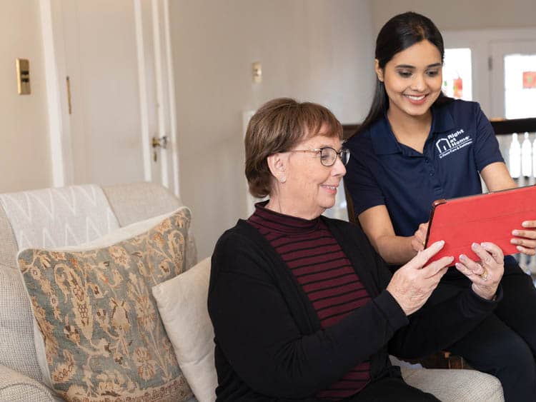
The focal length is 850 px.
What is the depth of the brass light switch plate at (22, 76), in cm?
287.9
